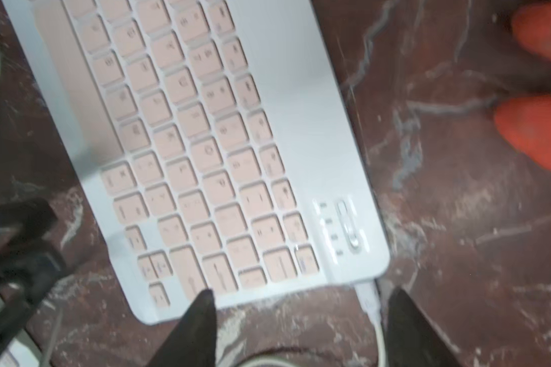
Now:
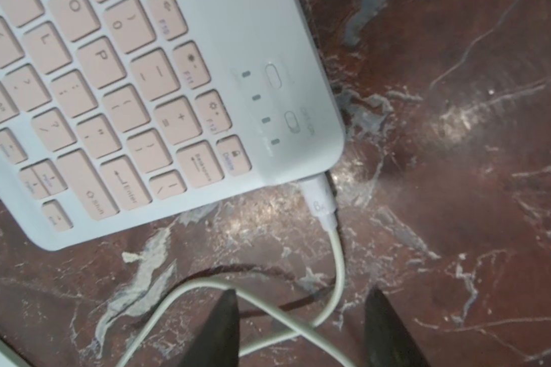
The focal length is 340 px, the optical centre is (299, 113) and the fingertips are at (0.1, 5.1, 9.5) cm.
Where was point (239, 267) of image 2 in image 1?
[298, 348]
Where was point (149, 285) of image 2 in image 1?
[220, 359]
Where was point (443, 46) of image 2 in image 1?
[459, 195]
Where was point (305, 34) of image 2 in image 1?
[365, 182]
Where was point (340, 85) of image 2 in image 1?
[387, 214]
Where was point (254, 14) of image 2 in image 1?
[332, 166]
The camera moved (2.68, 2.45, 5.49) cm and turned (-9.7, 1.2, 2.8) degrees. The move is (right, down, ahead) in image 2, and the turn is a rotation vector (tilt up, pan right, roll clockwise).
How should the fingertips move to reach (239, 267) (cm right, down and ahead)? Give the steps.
In image 1: (298, 348)
Lens distortion: small
With the camera's turn undone = (298, 348) rotated by (9.7, -1.2, -2.8) degrees = (300, 271)
Shift in x = 300 - 239 = 61 px
Pixels from centre = 300 - 299 = 1 px
Depth = (focal length * move right - pixels from centre * move ahead) / shift = (340 * 2.68 - 1 * 5.49) / 61 = (911.2 - 5.49) / 61 = 905.71 / 61 = 14.8 cm
Right of the camera ~ -2.6 cm
Down from the camera ~ 6.3 cm
Offset = (right, down, depth) - fingertips = (-2.6, 6.3, 14.8) - (0.1, 5.1, 9.5) = (-2.7, 1.2, 5.3) cm
If I closed now, would that point be between the fingertips? no
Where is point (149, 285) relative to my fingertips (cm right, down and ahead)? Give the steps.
In image 1: (220, 359)
Lens distortion: small
With the camera's turn undone = (220, 359) rotated by (9.7, -1.2, -2.8) degrees = (230, 284)
Shift in x = 230 - 149 = 81 px
Pixels from centre = 230 - 299 = -69 px
Depth = (focal length * move right - pixels from centre * move ahead) / shift = (340 * 2.68 - (-69) * 5.49) / 81 = (911.2 - (-378.81)) / 81 = 1290.01 / 81 = 15.9 cm
Right of the camera ~ -7.0 cm
Down from the camera ~ 7.5 cm
Offset = (right, down, depth) - fingertips = (-7.0, 7.5, 15.9) - (0.1, 5.1, 9.5) = (-7.1, 2.4, 6.4) cm
If I closed now, would that point be between the fingertips? no
